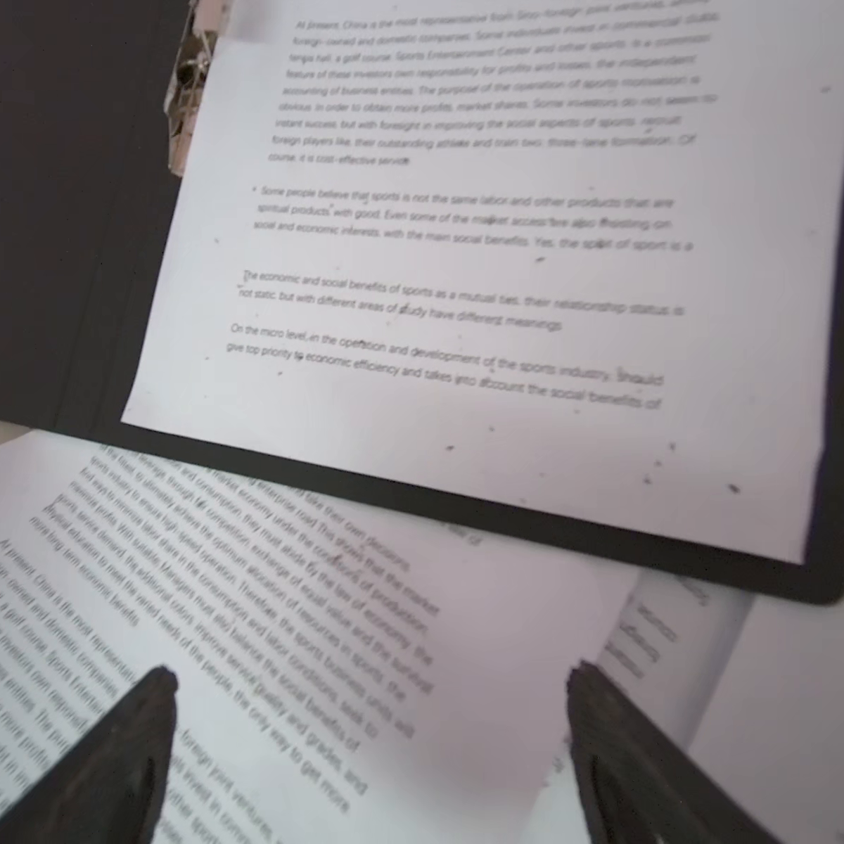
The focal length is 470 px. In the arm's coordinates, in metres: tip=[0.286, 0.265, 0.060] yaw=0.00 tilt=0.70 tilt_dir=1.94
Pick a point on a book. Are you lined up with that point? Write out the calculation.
Book: pixel (496, 297)
Where the gripper would land if it went straight down: (412, 632)
Gap right in the picture ≈ 0.029 m
Gap up in the picture ≈ 0.095 m
Picture right, in the arm's axes = (cos(yaw), sin(yaw)) = (cos(0.00), sin(0.00)) = (1.000, 0.000)
Picture up, in the arm's axes = (-sin(yaw), cos(yaw)) = (0.000, 1.000)
Move = gap right × picture right + gap up × picture up = 0.029 × (1.000, 0.000) + 0.095 × (0.000, 1.000) = (0.029, 0.095) m
New position = tip + move = (0.286, 0.265) + (0.029, 0.095) = (0.315, 0.360) m
Length of the move = √(0.029² + 0.095²) = 0.099 m
Lined up (within 0.02 m)? 0.099 ≥ 0.02, so no
